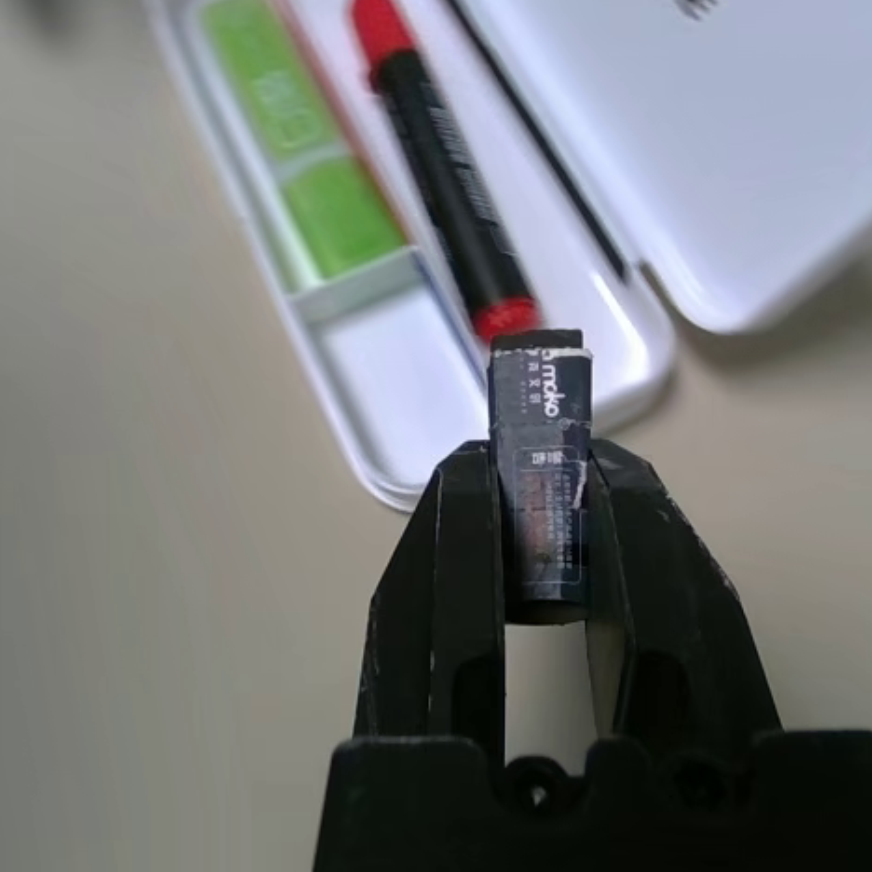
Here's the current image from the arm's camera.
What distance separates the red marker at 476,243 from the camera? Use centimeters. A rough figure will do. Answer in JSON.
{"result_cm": 19}
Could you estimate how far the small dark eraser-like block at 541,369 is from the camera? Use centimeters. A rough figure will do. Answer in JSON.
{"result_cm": 12}
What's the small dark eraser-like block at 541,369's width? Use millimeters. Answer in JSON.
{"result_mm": 13}
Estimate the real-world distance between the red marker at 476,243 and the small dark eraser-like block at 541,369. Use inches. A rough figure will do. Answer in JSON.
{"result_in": 3}
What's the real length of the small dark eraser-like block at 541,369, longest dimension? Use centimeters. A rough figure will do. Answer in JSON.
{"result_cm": 5}
